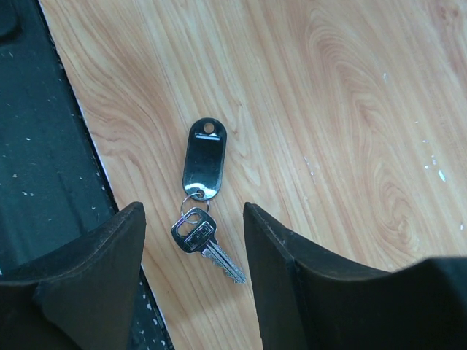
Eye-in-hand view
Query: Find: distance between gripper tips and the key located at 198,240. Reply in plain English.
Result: Measured from the fingertips, the key located at 198,240 is 3.7 centimetres away.
